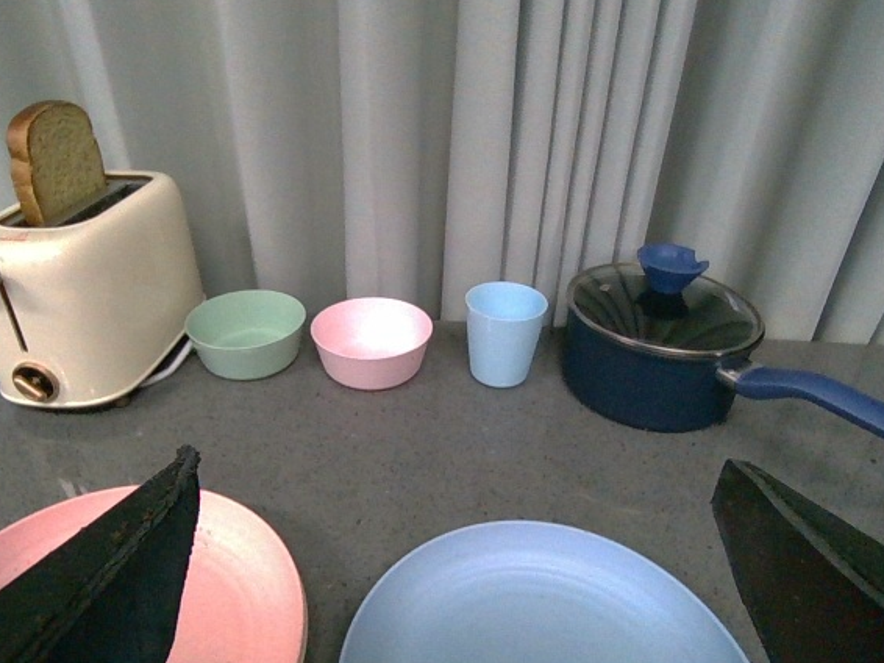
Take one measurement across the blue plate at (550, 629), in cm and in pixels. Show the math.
Real span ~ 20.9 cm
Opposite edges: (356, 612), (711, 612)
Span in pixels = 711 - 356 = 355 px
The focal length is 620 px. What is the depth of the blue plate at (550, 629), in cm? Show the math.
Depth = focal length * real span / span in pixels = 620 * 20.9 / 355 = 36.5 cm
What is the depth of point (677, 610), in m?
0.374
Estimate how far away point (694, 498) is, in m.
0.479
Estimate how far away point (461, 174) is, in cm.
61.8
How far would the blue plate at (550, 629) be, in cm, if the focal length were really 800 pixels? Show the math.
Depth = focal length * real span / span in pixels = 800 * 20.9 / 355 = 47.1 cm
